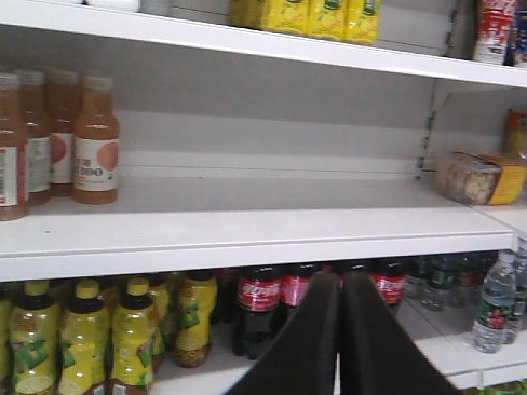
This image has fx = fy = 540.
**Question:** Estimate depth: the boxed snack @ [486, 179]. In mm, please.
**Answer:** 1098 millimeters.

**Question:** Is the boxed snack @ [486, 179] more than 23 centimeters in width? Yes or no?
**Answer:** No.

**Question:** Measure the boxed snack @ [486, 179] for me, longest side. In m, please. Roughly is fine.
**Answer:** 0.18 meters.

